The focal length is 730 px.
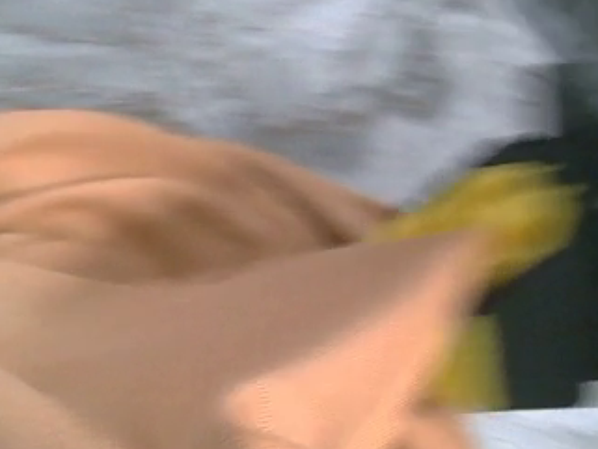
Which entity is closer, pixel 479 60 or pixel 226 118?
pixel 226 118

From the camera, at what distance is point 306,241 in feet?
1.006

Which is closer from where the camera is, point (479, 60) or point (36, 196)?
point (36, 196)

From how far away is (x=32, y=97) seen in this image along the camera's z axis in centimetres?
30.5

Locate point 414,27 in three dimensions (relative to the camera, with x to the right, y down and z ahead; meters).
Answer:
(0.079, -0.135, 0.514)

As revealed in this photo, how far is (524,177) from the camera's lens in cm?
18.5

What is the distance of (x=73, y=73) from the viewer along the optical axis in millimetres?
324

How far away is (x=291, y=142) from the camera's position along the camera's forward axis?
378 millimetres

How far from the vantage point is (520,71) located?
1.868 feet

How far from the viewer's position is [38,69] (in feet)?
1.030

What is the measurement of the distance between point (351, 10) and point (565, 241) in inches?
13.64

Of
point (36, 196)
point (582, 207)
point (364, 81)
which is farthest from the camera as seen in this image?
point (364, 81)

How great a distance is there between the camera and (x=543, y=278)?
0.168 meters

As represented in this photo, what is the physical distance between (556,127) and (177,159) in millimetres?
150

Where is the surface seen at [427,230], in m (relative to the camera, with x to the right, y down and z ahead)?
(0.034, 0.002, 0.194)

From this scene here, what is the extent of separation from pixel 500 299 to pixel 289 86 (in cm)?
25.7

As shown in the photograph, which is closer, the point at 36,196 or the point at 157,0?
the point at 36,196

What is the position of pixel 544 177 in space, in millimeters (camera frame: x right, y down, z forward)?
(60, -11, 181)

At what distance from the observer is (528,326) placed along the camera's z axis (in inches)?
6.84

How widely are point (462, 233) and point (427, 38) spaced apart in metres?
0.365

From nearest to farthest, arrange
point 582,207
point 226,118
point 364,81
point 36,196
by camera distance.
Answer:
point 582,207 < point 36,196 < point 226,118 < point 364,81

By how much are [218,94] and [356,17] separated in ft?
0.499

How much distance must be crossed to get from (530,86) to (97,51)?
35.0 cm
